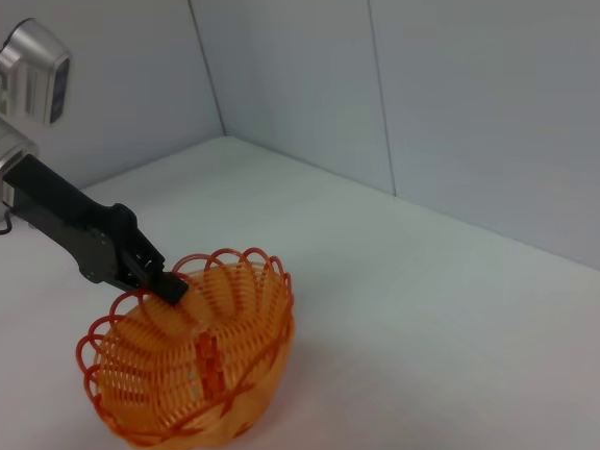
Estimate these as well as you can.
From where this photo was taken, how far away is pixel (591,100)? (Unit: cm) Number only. 41.9
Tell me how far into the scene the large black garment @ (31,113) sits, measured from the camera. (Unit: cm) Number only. No large black garment visible.
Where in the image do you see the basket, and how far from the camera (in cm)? (195,383), 42.7 centimeters
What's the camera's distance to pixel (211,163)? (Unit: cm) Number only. 87.7
